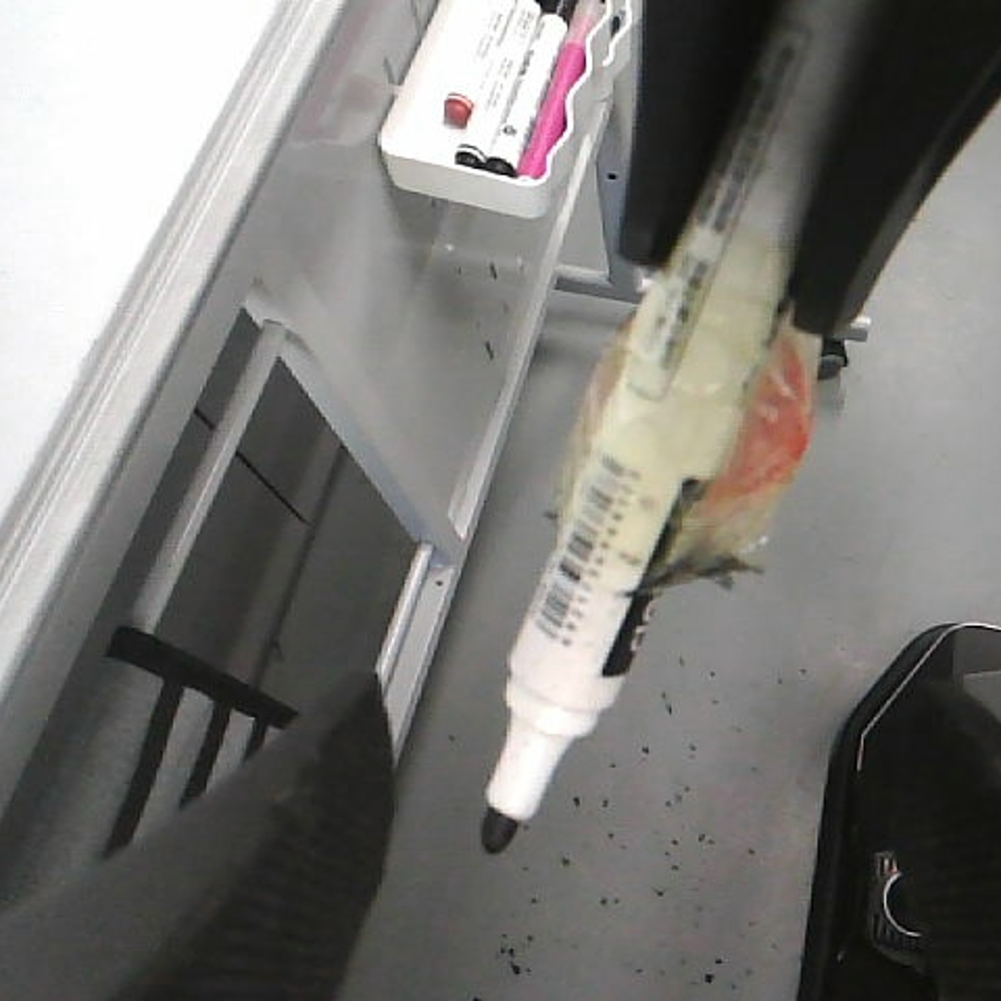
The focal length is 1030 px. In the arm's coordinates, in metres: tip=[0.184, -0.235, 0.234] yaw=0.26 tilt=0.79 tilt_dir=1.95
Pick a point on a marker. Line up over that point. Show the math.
Marker: pixel (618, 551)
Going straight down, the gripper lands at: (725, 908)
Error right in the picture ≈ -0.003 m
Error up in the picture ≈ 0.023 m
Picture right, in the arm's axes = (cos(yaw), sin(yaw)) = (cos(0.26), sin(0.26)) = (0.966, 0.257)
Picture up, in the arm's axes = (-sin(yaw), cos(yaw)) = (-0.257, 0.966)
Move = error right * picture right + error up * picture up = -0.003 * (0.966, 0.257) + 0.023 * (-0.257, 0.966) = (-0.009, 0.021) m
Target = tip + move = (0.184, -0.235) + (-0.009, 0.021) = (0.175, -0.214) m
Length of the move = sqrt((-0.009)^2 + 0.021^2) = 0.023 m
Lined up already (within 0.02 m)? 0.023 >= 0.02, so no
